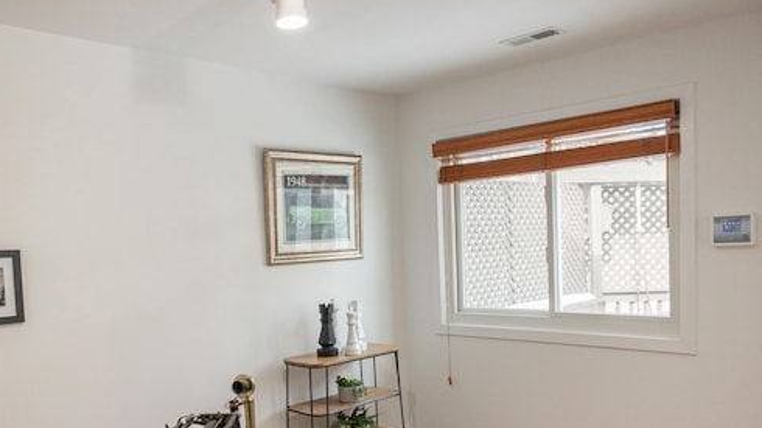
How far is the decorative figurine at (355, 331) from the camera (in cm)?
377.5
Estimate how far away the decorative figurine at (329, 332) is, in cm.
370.1
